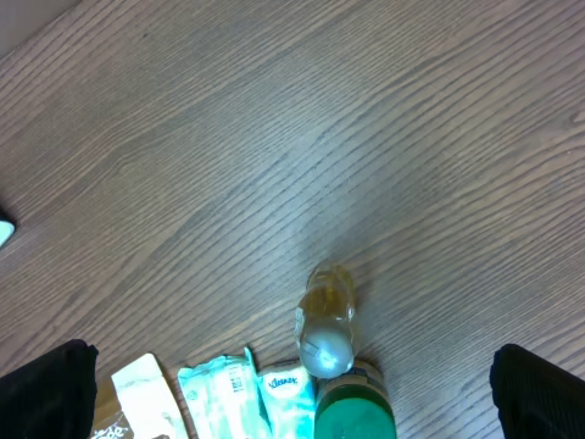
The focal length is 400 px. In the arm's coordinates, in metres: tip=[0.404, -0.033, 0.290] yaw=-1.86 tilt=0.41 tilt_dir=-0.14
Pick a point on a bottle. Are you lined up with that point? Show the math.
Bottle: at (327, 305)
Where the gripper would land: (324, 246)
Gap right in the picture ≈ 0.004 m
Gap up in the picture ≈ -0.025 m
Picture right, in the arm's axes = (cos(yaw), sin(yaw)) = (cos(-1.86), sin(-1.86)) = (-0.285, -0.958)
Picture up, in the arm's axes = (-sin(yaw), cos(yaw)) = (0.958, -0.285)
Move = gap right × picture right + gap up × picture up = 0.004 × (-0.285, -0.958) + (-0.025) × (0.958, -0.285) = (-0.025, 0.003) m
Goal = tip + move = (0.404, -0.033) + (-0.025, 0.003) = (0.379, -0.030) m
Length of the move = √((-0.025)² + 0.003²) = 0.025 m
Lined up (within 0.02 m)? 0.025 ≥ 0.02, so no
